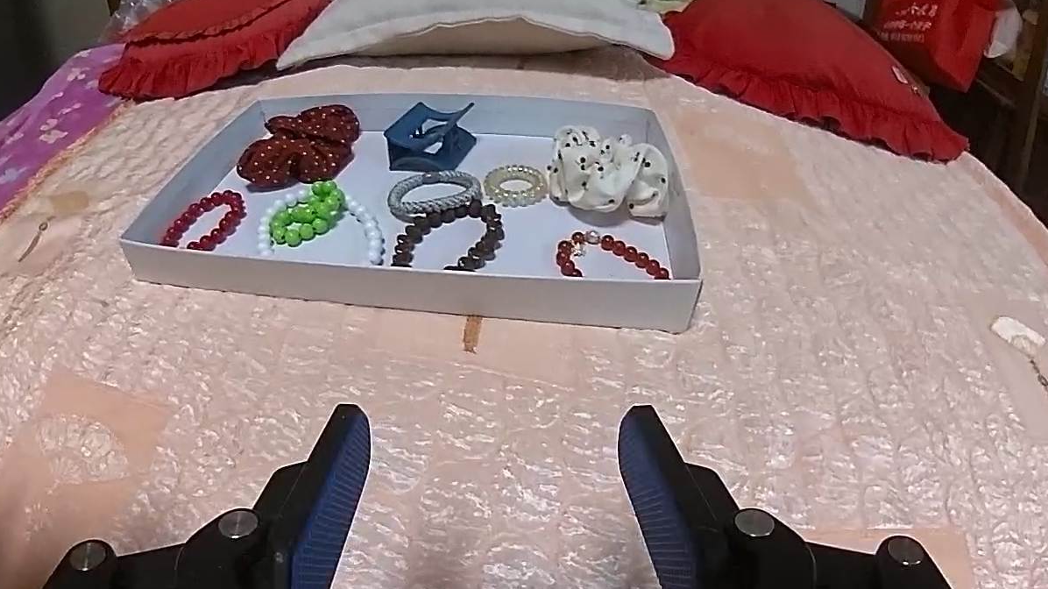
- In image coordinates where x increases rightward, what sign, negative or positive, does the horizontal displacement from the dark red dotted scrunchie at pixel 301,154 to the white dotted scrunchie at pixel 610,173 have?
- positive
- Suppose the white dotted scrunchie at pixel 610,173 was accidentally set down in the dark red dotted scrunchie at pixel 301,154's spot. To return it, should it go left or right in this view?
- right
